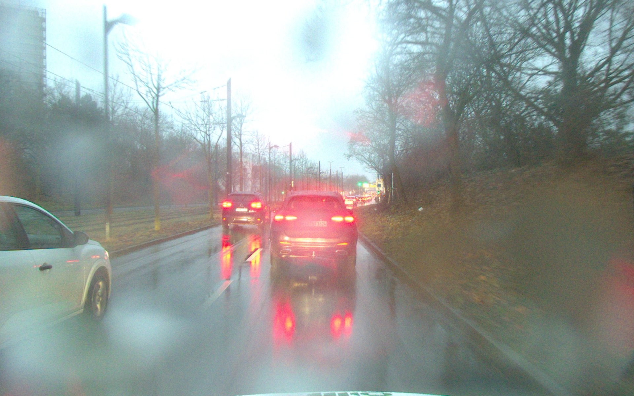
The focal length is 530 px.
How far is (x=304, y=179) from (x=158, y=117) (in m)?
11.2

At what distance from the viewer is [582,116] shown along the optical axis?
1260cm

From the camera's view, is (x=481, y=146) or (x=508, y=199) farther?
(x=481, y=146)

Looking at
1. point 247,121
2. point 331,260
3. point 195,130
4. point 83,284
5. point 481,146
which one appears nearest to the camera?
point 83,284

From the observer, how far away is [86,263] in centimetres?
580

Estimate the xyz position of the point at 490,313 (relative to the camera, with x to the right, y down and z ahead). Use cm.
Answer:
(198, 134, 628)

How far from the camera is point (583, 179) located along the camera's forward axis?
11188 mm

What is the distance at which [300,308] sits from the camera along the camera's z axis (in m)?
10.3

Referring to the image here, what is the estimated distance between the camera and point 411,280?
9.71m

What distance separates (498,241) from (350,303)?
315cm

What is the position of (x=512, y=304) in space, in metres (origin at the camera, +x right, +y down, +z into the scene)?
(2.32, 1.27, 6.48)

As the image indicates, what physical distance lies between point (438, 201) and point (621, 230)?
14295 mm

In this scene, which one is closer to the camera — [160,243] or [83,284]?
[83,284]

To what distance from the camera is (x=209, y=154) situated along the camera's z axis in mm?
29669

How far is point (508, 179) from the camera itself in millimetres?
16555

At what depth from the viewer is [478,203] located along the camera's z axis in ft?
49.4

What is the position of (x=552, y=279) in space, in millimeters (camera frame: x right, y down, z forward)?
(3065, 1080, 7103)

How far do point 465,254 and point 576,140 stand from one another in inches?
181

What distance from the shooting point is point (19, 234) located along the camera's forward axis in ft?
15.4

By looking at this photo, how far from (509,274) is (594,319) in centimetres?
282

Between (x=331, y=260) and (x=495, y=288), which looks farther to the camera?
(x=331, y=260)

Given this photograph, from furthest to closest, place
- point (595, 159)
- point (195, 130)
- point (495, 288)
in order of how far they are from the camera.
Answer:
1. point (195, 130)
2. point (595, 159)
3. point (495, 288)

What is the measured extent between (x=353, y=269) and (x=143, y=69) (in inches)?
472
